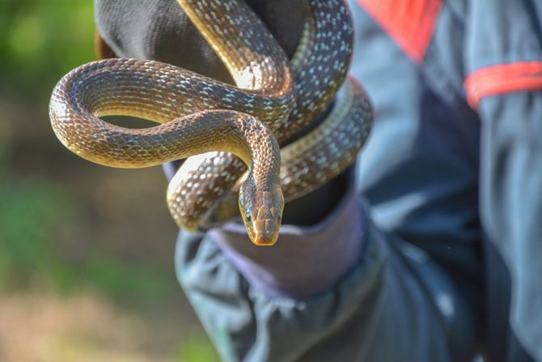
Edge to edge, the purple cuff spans 0.088m.
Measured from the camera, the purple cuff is 0.820m away.
